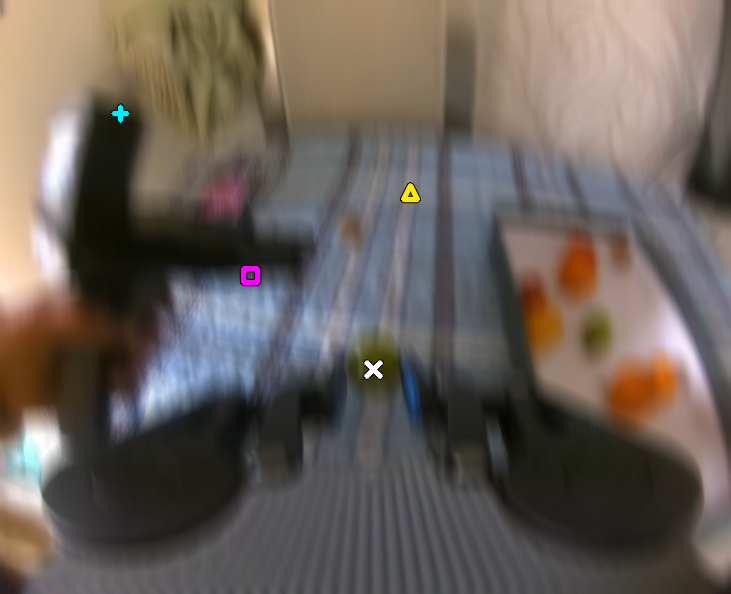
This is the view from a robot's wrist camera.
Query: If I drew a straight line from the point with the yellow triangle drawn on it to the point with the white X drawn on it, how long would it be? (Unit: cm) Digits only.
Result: 30.8
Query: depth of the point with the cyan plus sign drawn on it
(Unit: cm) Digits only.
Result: 9.1
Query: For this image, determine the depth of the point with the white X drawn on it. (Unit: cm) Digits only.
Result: 13.0
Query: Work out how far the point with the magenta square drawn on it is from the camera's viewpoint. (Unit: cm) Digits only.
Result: 16.3
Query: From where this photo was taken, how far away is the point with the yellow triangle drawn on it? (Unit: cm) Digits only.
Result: 40.0
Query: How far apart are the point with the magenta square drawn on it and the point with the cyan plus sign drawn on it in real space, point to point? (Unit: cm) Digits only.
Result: 10.1
